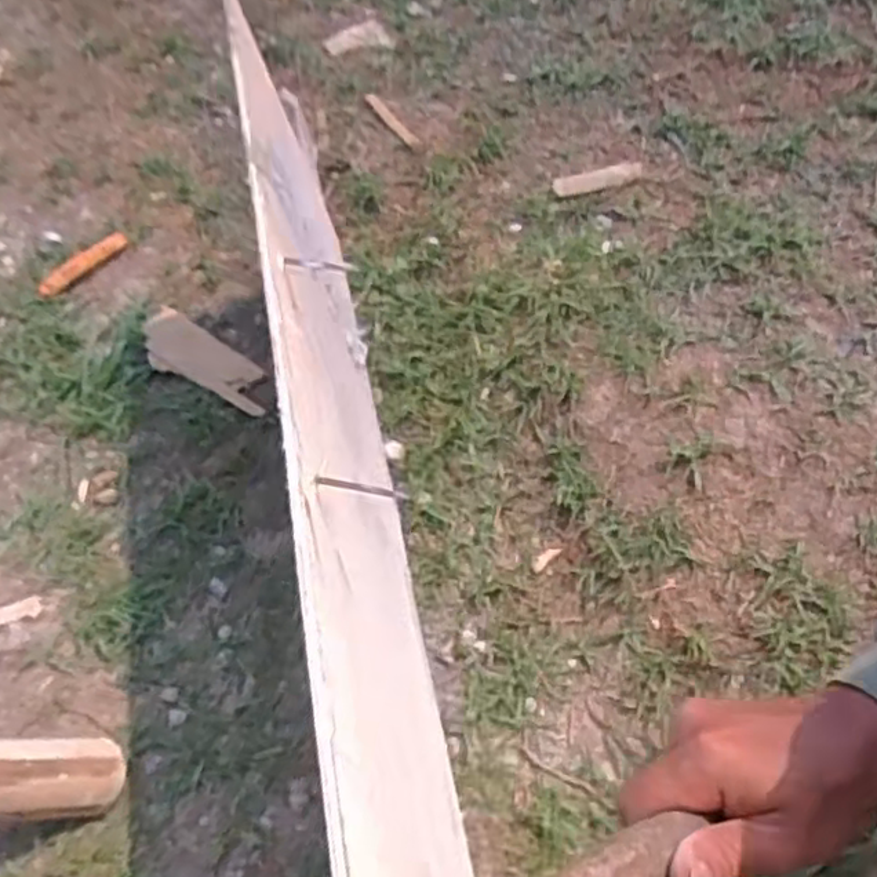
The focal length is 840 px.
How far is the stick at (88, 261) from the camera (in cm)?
102.2
